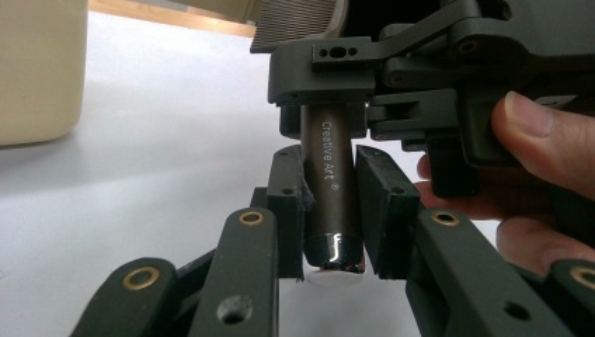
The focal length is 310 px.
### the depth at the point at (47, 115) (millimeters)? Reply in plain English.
The point at (47, 115) appears at a camera distance of 147 mm.

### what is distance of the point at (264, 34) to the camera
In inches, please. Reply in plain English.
Seen from the camera, the point at (264, 34) lies at a depth of 5.6 in.

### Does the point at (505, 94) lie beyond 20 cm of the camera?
no

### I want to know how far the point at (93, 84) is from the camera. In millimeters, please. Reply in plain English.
The depth of the point at (93, 84) is 214 mm.

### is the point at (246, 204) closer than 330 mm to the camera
yes

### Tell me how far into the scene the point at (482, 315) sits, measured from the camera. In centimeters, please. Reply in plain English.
Seen from the camera, the point at (482, 315) lies at a depth of 4.5 cm.

